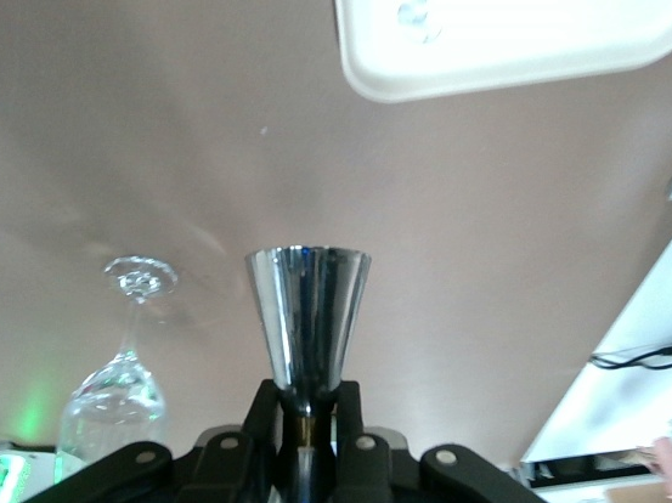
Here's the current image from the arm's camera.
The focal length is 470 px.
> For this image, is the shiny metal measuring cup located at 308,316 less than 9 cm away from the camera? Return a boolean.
false
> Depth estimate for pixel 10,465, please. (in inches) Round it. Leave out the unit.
32
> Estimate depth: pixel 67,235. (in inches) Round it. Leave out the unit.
16
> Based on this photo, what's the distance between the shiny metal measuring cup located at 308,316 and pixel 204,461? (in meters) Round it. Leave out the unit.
0.05
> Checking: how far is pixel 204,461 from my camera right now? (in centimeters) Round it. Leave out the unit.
11
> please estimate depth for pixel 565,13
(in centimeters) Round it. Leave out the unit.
28
